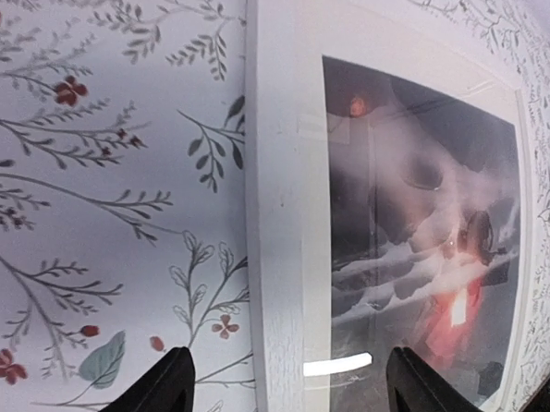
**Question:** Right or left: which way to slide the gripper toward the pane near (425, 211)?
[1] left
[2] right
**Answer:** [2]

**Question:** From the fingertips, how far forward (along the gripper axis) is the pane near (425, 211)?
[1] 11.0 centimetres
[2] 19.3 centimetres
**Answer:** [1]

